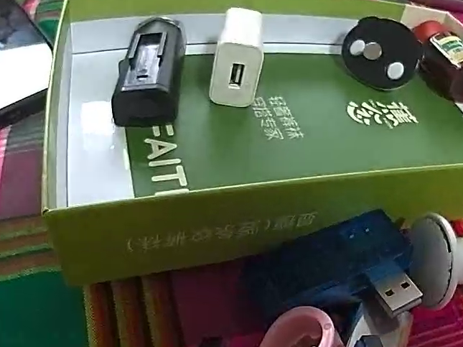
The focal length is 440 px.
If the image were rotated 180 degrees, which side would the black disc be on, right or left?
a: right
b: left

b

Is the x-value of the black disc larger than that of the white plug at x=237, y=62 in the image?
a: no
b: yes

b

